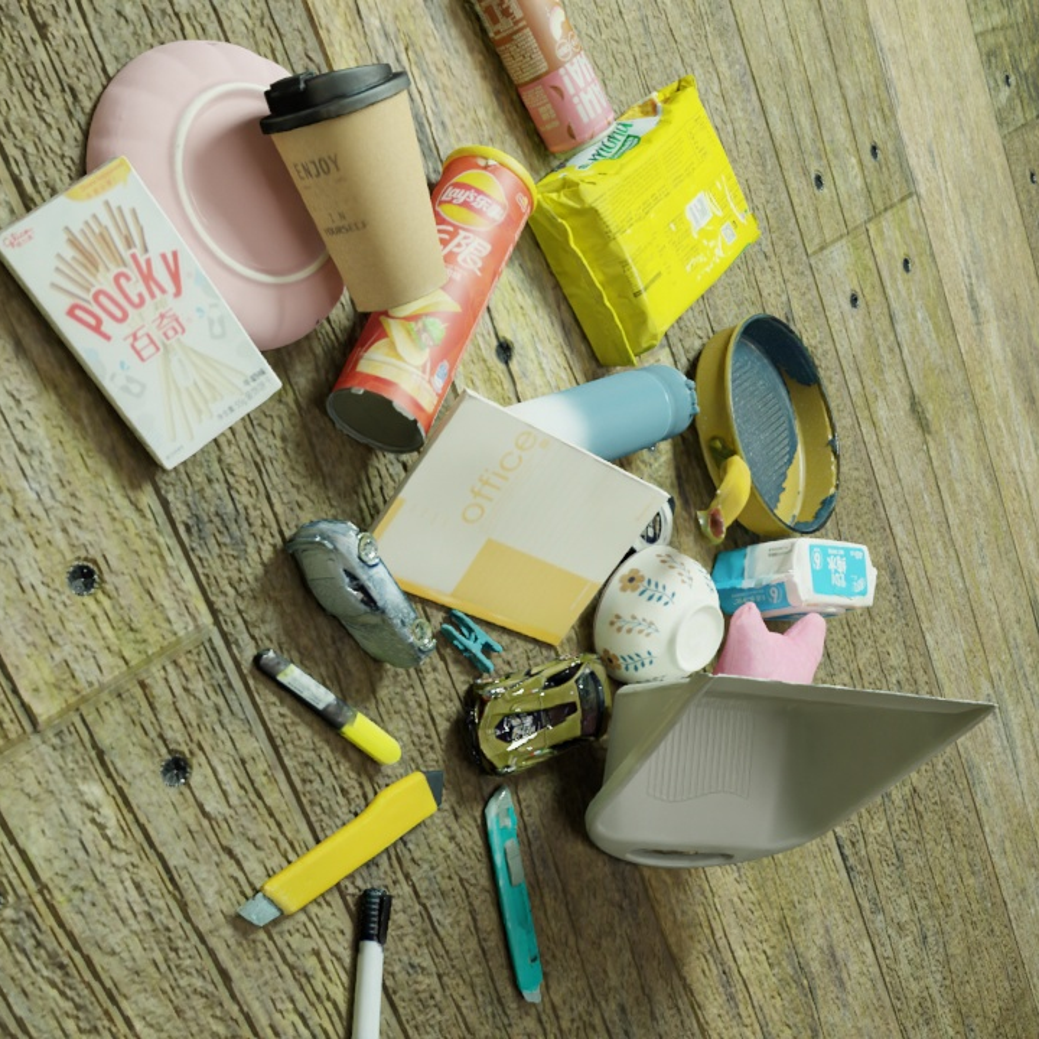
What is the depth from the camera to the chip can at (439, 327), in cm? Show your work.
Edges: (507, 155), (363, 444)
Real size across the line of sight ≈ 21.8 cm
Size in pixels = √((507 − 363)² + (444 − 155)²) = 323 px
Focal length ≈ 1320 px
Depth = focal length × real size / size in pixels = 1320 × 21.8 / 323 = 89.1 cm
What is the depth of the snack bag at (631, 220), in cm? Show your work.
Edges: (570, 157), (663, 338)
Real size across the line of sight ≈ 16.5 cm
Size in pixels = √((663 − 570)² + (338 − 157)²) = 203 px
Depth = focal length × real size / size in pixels = 1320 × 16.5 / 203 = 107.3 cm
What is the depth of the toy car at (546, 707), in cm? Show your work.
Edges: (464, 732), (611, 695)
Real size across the line of sight ≈ 11.0 cm
Size in pixels = √((611 − 464)² + (732 − 695)²) = 152 px
Depth = focal length × real size / size in pixels = 1320 × 11.0 / 152 = 95.5 cm
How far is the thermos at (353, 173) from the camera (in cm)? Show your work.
Edges: (330, 71), (377, 312)
Real size across the line of sight ≈ 14.8 cm
Size in pixels = √((377 − 330)² + (312 − 71)²) = 246 px
Depth = focal length × real size / size in pixels = 1320 × 14.8 / 246 = 79.4 cm
